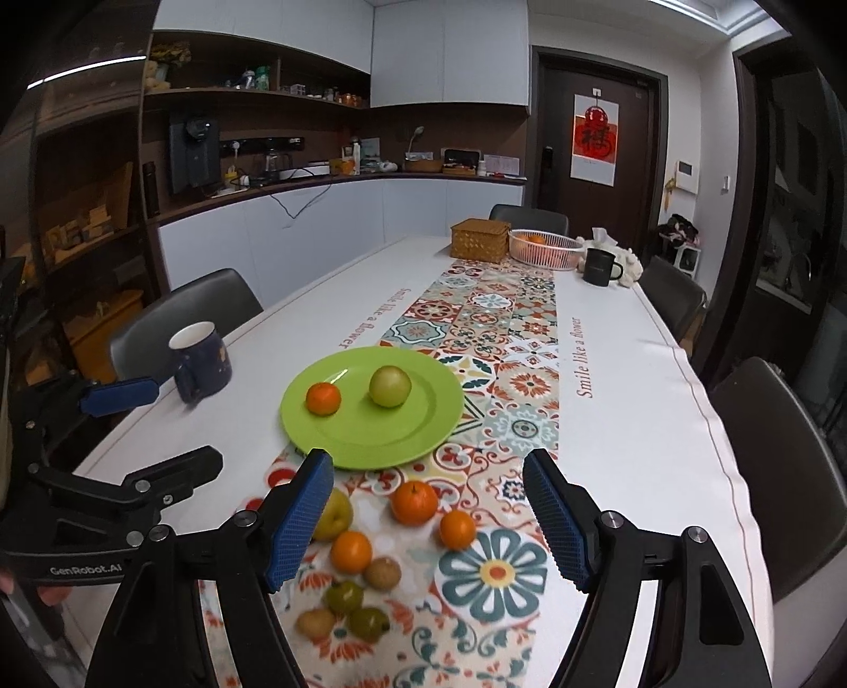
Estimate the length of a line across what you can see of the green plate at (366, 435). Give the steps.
True span: about 21.6 cm
Edge pixels: (280, 415), (463, 401)
Span in the image = sqrt((463 - 280)^2 + (415 - 401)^2) = 184 px
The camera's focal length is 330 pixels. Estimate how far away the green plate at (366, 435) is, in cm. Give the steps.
Distance from the camera = focal length * true span / span in the image = 330 * 21.6 / 184 = 38.7 cm
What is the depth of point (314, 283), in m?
0.77
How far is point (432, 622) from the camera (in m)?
0.19
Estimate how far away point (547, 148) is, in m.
1.85
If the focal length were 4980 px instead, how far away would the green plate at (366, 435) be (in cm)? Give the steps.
Distance from the camera = focal length * true span / span in the image = 4980 * 21.6 / 184 = 584.6 cm
